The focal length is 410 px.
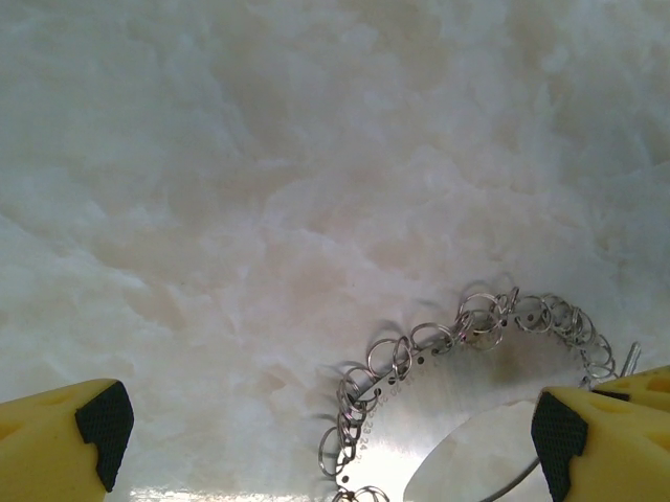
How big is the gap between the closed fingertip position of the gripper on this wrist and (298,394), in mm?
117

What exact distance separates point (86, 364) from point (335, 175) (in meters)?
0.145

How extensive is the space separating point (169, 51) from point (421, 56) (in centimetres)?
13.4

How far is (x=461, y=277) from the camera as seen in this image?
9.23 inches

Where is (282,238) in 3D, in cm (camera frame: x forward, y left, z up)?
(20.4, 2.3, 0.8)

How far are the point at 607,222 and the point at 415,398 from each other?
6.96 inches

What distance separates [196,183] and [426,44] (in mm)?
151

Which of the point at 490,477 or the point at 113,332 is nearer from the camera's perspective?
the point at 113,332

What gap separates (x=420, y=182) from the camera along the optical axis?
0.749 feet

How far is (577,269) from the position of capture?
26.1cm

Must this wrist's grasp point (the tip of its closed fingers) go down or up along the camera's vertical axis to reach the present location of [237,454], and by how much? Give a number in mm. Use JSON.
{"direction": "down", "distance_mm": 61}

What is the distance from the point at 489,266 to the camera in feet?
0.789

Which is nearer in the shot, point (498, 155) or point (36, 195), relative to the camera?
point (36, 195)

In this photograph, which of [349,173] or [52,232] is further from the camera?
[349,173]

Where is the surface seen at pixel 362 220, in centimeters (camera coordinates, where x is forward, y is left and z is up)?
(21.7, -1.8, 1.8)

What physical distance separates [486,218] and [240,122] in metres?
0.148

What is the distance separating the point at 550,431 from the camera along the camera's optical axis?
8.8 cm

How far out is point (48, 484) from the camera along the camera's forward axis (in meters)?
0.069

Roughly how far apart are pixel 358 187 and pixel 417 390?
0.114 m

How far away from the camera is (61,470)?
2.86 inches

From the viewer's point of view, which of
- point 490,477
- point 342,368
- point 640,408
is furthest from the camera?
point 490,477

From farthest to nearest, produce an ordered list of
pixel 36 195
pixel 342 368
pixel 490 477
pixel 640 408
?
1. pixel 490 477
2. pixel 342 368
3. pixel 36 195
4. pixel 640 408

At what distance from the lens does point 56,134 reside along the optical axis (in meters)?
0.176

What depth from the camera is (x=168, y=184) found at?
0.189m

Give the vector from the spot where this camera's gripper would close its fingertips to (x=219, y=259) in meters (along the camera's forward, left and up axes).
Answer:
(0.101, 0.052, 0.032)

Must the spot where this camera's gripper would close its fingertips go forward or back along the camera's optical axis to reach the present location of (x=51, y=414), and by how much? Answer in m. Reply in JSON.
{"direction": "back", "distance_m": 0.020}

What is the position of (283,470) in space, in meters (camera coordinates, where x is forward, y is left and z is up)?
(0.200, 0.022, -0.106)
